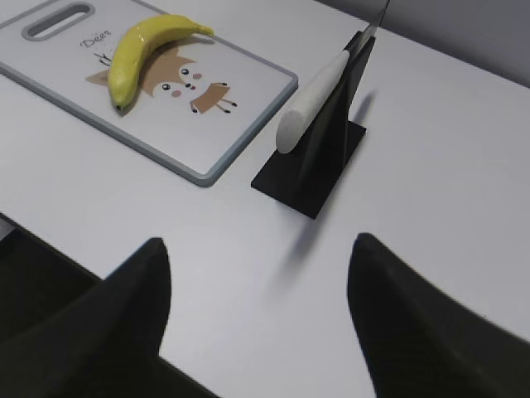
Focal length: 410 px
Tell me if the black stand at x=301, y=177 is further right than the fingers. Yes.
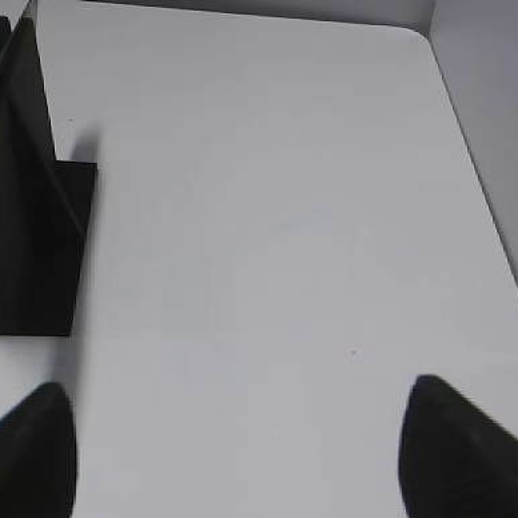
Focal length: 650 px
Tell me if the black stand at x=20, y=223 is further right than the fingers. No.
